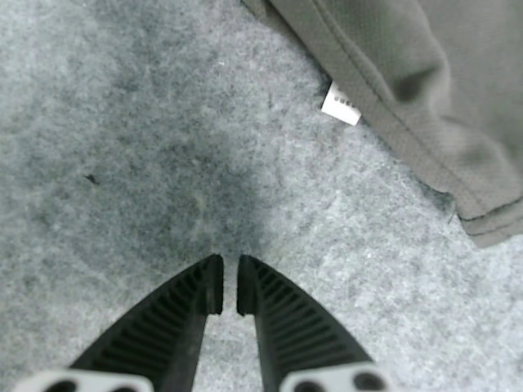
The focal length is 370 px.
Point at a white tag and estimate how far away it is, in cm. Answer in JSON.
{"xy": [341, 103], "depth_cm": 13.7}
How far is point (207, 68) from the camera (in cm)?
13.3
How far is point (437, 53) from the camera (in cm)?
14.1
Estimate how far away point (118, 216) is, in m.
0.127
